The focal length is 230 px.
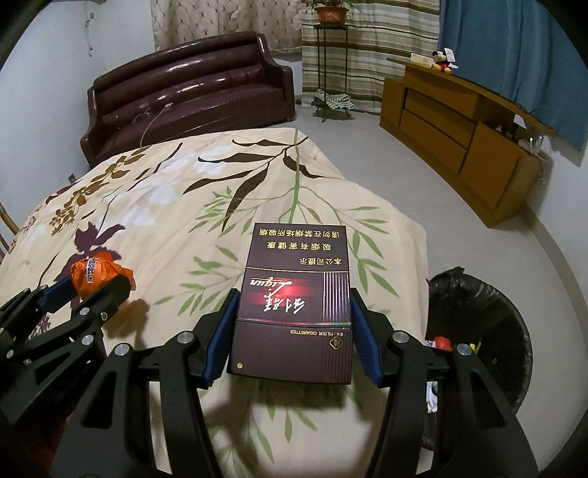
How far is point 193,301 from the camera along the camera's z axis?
15.0 cm

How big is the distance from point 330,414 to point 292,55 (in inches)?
106.88

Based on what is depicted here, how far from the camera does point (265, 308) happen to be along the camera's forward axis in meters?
0.10

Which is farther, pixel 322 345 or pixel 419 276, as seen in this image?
pixel 419 276

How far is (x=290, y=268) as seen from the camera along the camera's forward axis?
11.5 centimetres

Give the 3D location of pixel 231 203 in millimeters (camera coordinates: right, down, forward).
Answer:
(-61, -34, 214)

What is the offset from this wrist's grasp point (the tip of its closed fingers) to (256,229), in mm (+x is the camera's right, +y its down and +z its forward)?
(-23, -41, 1)

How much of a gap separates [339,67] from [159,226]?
224.2 centimetres

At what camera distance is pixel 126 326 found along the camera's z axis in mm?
132

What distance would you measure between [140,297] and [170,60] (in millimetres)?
2379

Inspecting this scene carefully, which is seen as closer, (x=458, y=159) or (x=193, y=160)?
(x=193, y=160)

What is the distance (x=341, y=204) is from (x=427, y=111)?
4.956ft

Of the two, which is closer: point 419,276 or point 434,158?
point 419,276

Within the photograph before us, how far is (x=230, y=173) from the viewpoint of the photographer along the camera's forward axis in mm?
275

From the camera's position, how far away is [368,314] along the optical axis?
0.09 m

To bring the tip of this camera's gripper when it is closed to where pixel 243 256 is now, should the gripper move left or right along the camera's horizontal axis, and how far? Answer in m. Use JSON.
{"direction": "left", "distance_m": 0.041}

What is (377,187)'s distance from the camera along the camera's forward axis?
119.3 cm

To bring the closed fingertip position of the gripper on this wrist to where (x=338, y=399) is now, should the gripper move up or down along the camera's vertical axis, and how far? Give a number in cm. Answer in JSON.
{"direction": "down", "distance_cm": 5.4}

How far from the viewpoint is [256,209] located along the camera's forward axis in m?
0.21

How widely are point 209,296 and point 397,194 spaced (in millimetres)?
1207

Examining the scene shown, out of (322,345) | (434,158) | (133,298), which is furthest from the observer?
(434,158)

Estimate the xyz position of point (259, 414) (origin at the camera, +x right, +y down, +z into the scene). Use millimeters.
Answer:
(-20, 100, 98)

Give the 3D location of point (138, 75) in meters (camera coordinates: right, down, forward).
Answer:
(-1.447, -1.512, 1.315)

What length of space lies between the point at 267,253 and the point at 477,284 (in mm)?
318

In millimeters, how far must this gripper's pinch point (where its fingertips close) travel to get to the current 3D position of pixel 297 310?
29

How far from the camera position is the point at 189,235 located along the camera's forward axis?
0.626 ft

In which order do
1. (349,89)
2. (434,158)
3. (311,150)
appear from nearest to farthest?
(311,150) < (434,158) < (349,89)
